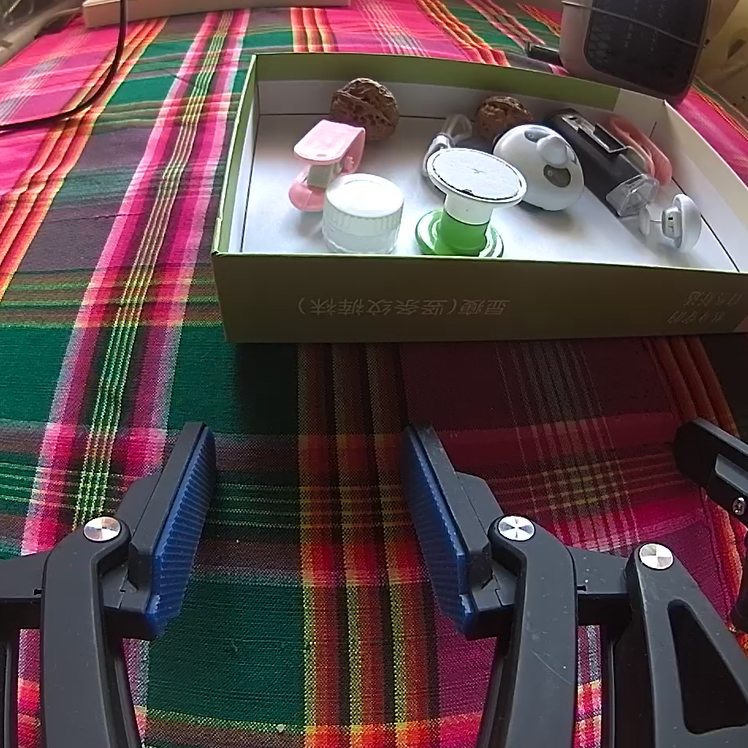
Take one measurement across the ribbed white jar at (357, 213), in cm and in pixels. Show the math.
Real size ≈ 2.6 cm
Endpoints: (323, 209), (401, 218)
Apparent size = √((401 - 323)² + (218 - 209)²) = 79 px
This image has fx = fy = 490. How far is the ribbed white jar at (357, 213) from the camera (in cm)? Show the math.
Depth = focal length × real size / apparent size = 490 × 2.6 / 79 = 16.1 cm
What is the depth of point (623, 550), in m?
0.10
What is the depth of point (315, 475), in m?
0.12
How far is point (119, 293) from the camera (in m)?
0.16
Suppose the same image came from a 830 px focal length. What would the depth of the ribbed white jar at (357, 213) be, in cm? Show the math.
Depth = focal length × real size / apparent size = 830 × 2.6 / 79 = 27.3 cm
